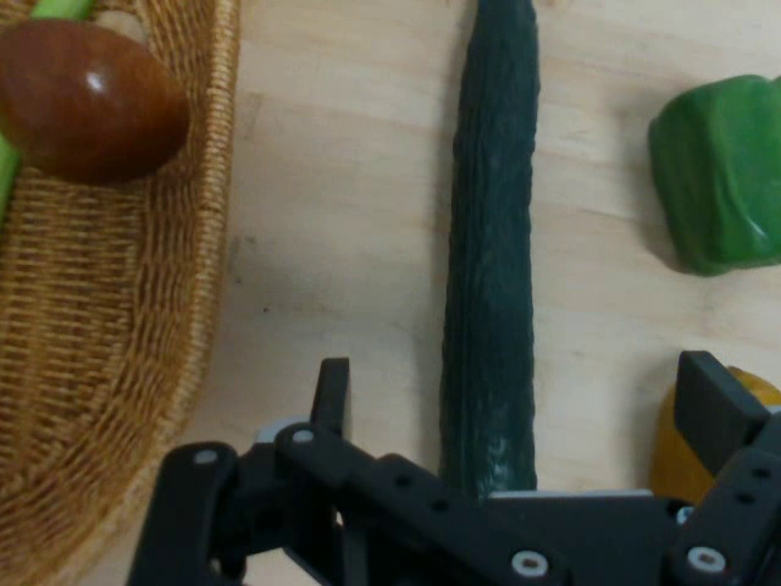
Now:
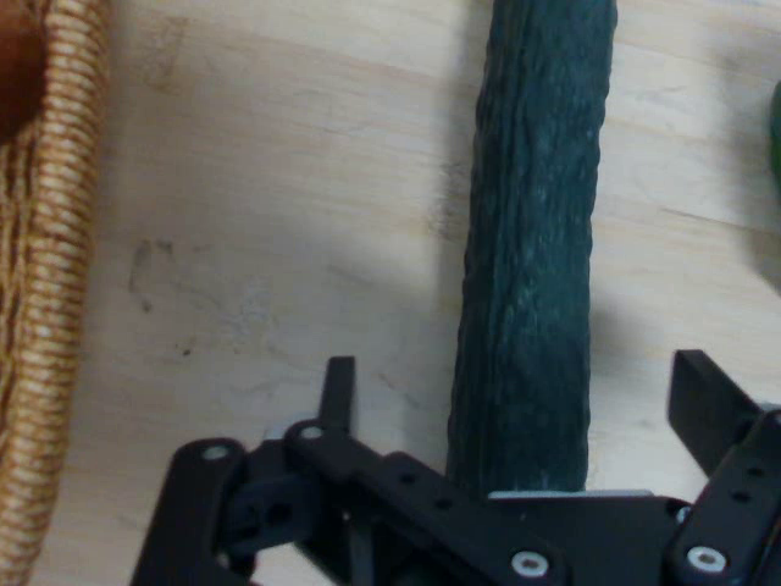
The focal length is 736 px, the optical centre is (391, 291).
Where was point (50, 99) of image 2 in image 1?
[211, 134]
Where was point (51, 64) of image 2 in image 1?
[211, 115]
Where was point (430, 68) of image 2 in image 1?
[422, 122]
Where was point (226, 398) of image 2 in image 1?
[292, 340]
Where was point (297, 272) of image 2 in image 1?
[337, 256]
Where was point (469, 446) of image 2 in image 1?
[455, 356]
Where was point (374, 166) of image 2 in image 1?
[387, 186]
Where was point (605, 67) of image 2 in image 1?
[534, 116]
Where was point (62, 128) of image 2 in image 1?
[217, 150]
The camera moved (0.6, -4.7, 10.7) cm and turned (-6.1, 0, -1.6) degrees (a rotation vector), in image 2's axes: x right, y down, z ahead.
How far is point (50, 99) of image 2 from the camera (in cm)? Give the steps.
In image 1: (211, 134)
Lens distortion: small
Corrected for the turn = (211, 134) rotated by (6.1, 0, 1.6) degrees = (211, 45)
Parallax in x = 211 - 50 = 161 px
Pixels from centre = 211 - 391 = -180 px
Depth = (focal length × move right - pixels from centre × move ahead) / parallax = (736 × 0.6 - (-180) × 10.7) / 161 = (441.6 - (-1926)) / 161 = 2367.6 / 161 = 14.7 cm
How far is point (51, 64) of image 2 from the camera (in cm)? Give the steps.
In image 1: (211, 115)
Lens distortion: small
Corrected for the turn = (211, 115) rotated by (6.1, 0, 1.6) degrees = (211, 24)
Parallax in x = 211 - 51 = 160 px
Pixels from centre = 211 - 391 = -180 px
Depth = (focal length × move right - pixels from centre × move ahead) / parallax = (736 × 0.6 - (-180) × 10.7) / 160 = (441.6 - (-1926)) / 160 = 2367.6 / 160 = 14.8 cm
